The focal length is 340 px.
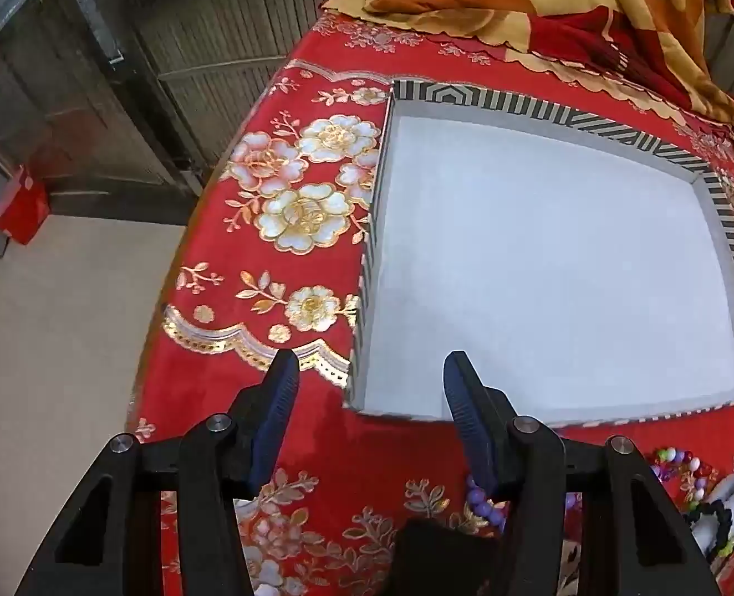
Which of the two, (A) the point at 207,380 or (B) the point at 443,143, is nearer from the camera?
(A) the point at 207,380

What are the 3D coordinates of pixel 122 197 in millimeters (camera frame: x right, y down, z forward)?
(-1182, -464, 1284)

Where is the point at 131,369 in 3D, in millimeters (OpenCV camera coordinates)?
(-873, 279, 1031)

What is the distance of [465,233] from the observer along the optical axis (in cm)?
20.8

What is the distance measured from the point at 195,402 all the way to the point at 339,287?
4.45 inches

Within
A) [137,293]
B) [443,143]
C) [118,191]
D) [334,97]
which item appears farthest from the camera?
[118,191]

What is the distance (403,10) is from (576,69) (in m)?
0.224

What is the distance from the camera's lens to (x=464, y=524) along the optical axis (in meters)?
0.152

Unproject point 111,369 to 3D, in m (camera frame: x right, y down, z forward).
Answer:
(-0.983, 0.293, 1.030)

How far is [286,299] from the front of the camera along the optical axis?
0.663 feet

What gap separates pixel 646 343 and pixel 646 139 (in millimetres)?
182

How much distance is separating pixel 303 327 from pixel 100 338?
1375 mm

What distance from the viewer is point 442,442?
0.169 metres

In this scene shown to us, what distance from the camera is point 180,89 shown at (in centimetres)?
75.8

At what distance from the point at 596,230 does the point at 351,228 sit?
0.177 m

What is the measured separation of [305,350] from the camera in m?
0.191

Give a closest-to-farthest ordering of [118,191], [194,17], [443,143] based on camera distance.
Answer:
1. [443,143]
2. [194,17]
3. [118,191]

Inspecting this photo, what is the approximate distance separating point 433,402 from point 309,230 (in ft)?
0.432

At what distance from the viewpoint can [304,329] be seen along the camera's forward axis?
0.195 m

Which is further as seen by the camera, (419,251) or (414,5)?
(414,5)

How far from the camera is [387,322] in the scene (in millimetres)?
191

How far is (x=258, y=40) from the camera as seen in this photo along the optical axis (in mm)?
605

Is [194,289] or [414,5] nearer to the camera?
[194,289]
